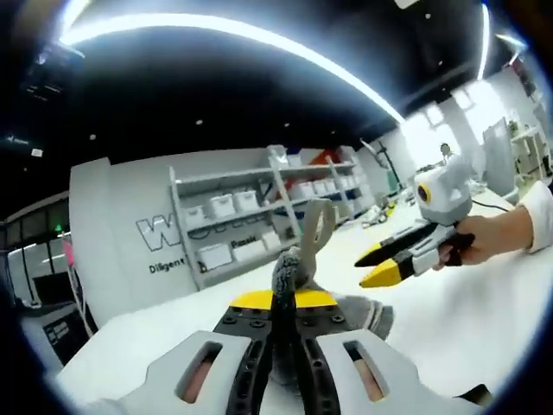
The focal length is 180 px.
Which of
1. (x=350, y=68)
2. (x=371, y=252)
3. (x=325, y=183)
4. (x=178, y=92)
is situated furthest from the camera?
(x=325, y=183)

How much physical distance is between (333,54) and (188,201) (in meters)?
3.11

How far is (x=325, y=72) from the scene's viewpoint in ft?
7.48

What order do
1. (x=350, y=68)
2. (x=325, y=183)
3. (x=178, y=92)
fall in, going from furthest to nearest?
(x=325, y=183) → (x=350, y=68) → (x=178, y=92)

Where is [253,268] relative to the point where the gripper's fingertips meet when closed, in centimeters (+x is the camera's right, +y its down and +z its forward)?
(-40.4, 91.1, 262.4)

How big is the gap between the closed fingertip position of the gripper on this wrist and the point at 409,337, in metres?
0.19

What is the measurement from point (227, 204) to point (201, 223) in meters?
0.40

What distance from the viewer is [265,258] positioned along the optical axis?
115.32 inches

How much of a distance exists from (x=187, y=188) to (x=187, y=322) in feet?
6.82

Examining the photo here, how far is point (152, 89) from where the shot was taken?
4.670 feet

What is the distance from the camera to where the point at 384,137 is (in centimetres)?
514.0

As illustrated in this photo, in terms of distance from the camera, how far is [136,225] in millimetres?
1965

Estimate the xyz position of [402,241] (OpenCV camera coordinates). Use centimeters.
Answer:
(16.7, 4.7, 20.8)

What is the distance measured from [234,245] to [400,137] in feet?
18.79

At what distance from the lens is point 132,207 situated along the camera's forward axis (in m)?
1.98

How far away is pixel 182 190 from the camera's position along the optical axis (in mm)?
2202

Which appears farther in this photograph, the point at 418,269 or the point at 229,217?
the point at 229,217

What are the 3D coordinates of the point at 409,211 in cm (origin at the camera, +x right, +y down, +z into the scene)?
(75.1, 2.6, 86.7)

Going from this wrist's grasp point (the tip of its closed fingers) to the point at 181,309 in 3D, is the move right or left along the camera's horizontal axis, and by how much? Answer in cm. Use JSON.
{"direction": "left", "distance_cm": 37.1}

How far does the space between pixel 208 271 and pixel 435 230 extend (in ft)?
7.51

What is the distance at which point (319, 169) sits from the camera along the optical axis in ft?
11.73

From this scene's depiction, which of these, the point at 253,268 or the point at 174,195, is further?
the point at 253,268

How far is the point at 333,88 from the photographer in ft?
8.89

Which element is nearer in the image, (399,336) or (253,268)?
(399,336)

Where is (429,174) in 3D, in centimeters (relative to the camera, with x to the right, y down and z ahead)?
(18.4, -4.0, 16.7)

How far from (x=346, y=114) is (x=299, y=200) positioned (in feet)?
8.08

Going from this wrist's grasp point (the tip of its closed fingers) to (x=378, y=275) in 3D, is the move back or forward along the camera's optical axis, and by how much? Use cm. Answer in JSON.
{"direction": "forward", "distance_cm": 4.9}
